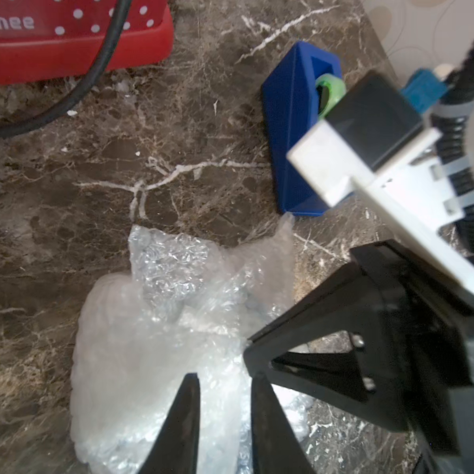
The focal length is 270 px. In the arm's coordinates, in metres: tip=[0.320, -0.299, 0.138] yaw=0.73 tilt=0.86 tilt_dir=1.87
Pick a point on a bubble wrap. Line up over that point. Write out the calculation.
Bubble wrap: at (169, 320)
Going straight down, the gripper lands at: (178, 364)
Offset right in the image: about -0.005 m
Offset up in the image: about 0.022 m
Image right, in the arm's axes = (cos(yaw), sin(yaw)) = (cos(0.73), sin(0.73)) = (0.745, 0.667)
Image up, in the arm's axes = (-sin(yaw), cos(yaw)) = (-0.667, 0.745)
Move = offset right * image right + offset up * image up = -0.005 * (0.745, 0.667) + 0.022 * (-0.667, 0.745) = (-0.018, 0.013) m
Goal = tip + move = (0.320, -0.299) + (-0.018, 0.013) = (0.302, -0.286) m
Distance to move = sqrt((-0.018)^2 + 0.013^2) = 0.022 m
Lined up before moving (within 0.02 m)? 0.022 >= 0.02, so no
